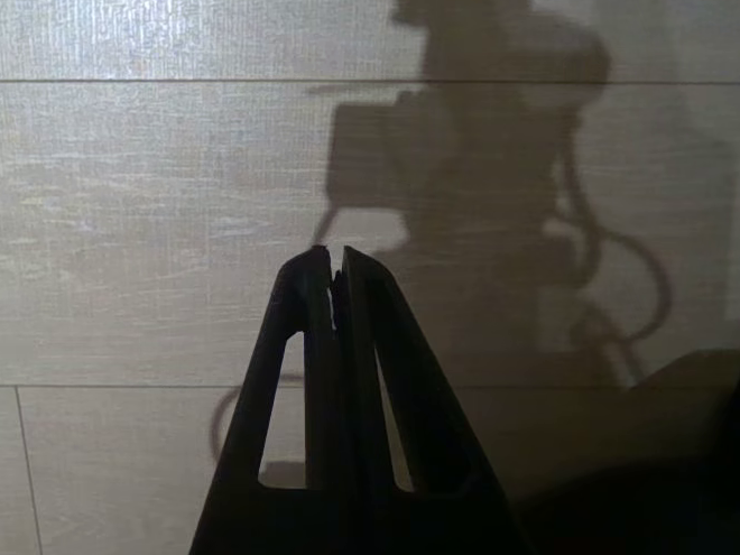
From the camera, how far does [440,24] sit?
16.16 inches

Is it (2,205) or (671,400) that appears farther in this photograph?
(671,400)

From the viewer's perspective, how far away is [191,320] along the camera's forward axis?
0.45 meters

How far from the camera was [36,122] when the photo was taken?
0.40 metres

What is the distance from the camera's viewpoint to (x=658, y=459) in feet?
1.75

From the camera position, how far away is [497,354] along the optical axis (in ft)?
1.60

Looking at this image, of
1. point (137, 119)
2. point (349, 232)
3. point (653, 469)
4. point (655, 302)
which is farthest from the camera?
point (653, 469)

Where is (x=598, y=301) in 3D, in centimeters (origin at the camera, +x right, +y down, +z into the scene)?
(14.1, 1.5, 48.3)

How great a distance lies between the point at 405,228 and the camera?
0.45 meters

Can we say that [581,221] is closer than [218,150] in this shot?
No

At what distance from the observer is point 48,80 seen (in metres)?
0.39

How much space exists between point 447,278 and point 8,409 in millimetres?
303

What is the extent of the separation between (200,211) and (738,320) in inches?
13.74

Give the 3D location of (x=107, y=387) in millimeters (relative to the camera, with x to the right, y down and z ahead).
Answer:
(-174, 72, 462)

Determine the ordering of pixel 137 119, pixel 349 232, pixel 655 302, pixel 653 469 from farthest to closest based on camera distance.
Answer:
pixel 653 469, pixel 655 302, pixel 349 232, pixel 137 119

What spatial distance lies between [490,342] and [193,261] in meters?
0.20

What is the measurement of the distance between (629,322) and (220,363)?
264 millimetres

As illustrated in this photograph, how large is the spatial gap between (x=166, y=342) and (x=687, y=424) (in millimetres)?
356

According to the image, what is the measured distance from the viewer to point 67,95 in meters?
0.40

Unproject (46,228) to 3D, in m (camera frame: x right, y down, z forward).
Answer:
(-0.196, -0.031, 0.420)

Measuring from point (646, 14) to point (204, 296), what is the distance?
0.973 feet

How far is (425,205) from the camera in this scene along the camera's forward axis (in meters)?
0.45
